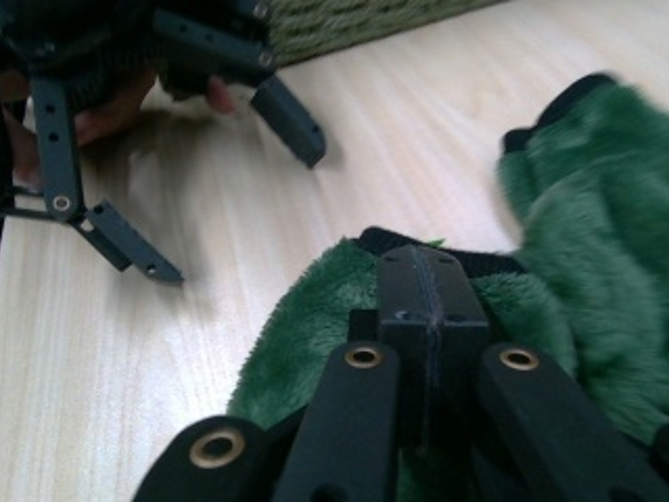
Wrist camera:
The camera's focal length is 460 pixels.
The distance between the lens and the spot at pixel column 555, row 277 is 10.7 centimetres.
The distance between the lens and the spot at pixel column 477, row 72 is 24.2 centimetres.
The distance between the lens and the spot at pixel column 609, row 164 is 13.3 centimetres.
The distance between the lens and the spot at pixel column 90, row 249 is 21.6 centimetres.
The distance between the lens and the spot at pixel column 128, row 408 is 16.6 centimetres.
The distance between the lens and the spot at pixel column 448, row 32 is 26.9 centimetres.
